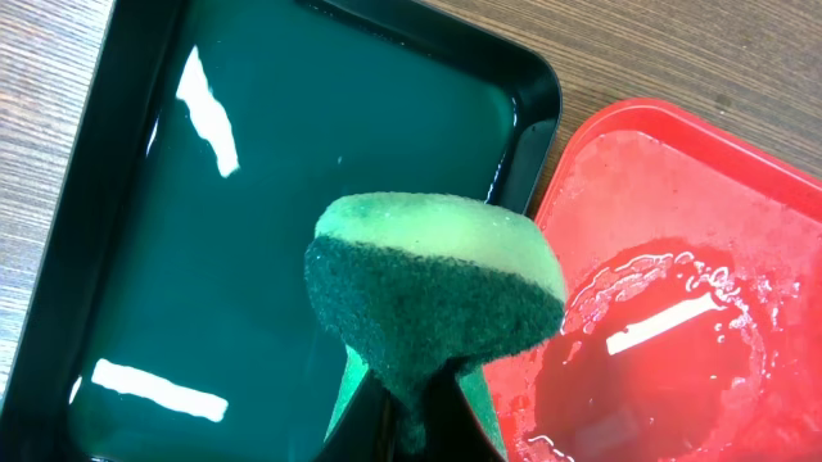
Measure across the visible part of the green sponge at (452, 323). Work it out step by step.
Real size ~ 4.4 cm
Opposite edges: (323, 323), (559, 323)
Apparent size = 559 - 323 = 236 px
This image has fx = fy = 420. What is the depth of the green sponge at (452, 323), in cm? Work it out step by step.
Distance = focal length * real size / apparent size = 420 * 4.4 / 236 = 7.8 cm
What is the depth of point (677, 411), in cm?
26.3
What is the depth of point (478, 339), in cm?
7.6
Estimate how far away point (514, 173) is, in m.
0.213
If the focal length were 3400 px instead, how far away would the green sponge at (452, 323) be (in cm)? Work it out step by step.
Distance = focal length * real size / apparent size = 3400 * 4.4 / 236 = 63.4 cm
